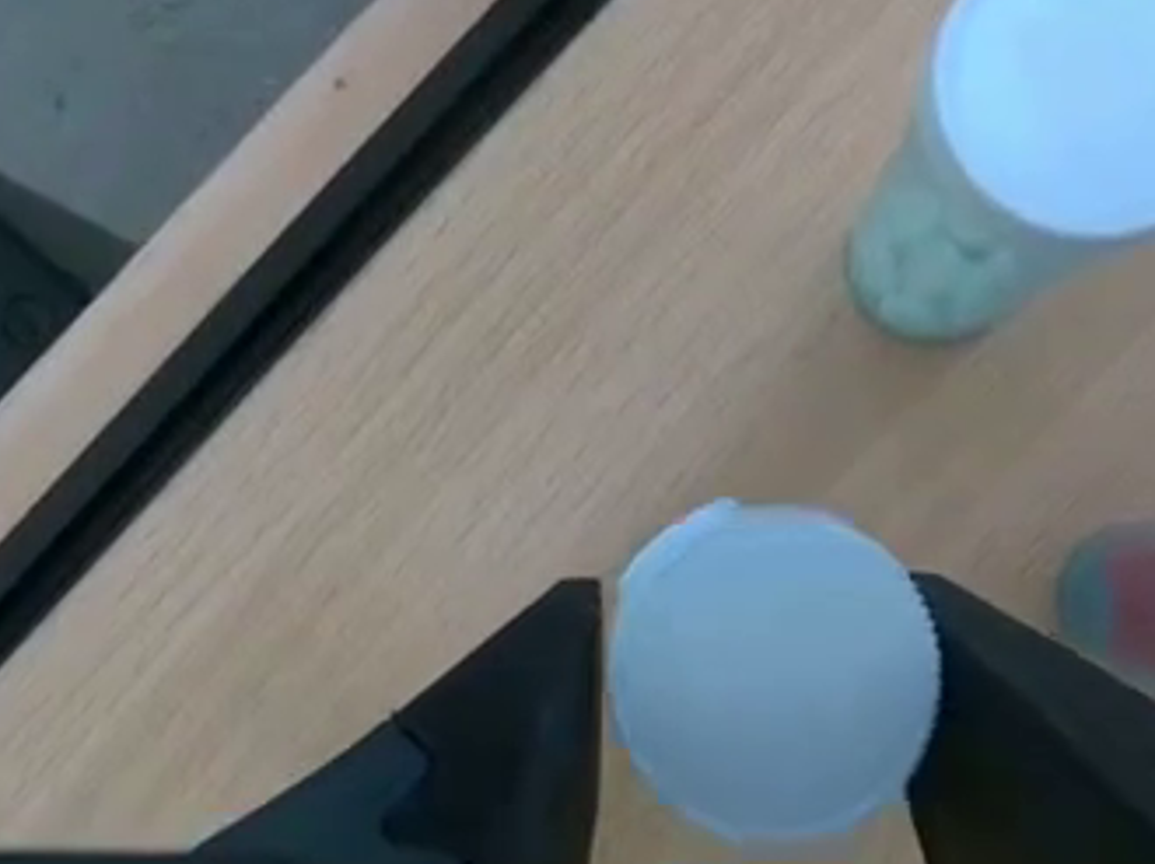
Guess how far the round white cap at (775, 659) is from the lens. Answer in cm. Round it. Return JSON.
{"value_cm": 8}
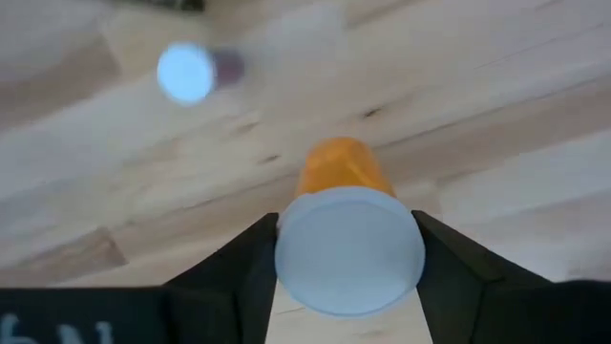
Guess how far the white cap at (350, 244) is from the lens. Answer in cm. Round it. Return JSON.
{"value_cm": 9}
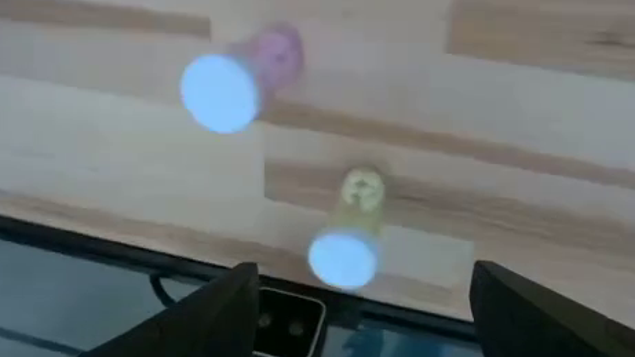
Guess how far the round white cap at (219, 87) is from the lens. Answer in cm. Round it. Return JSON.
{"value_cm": 14}
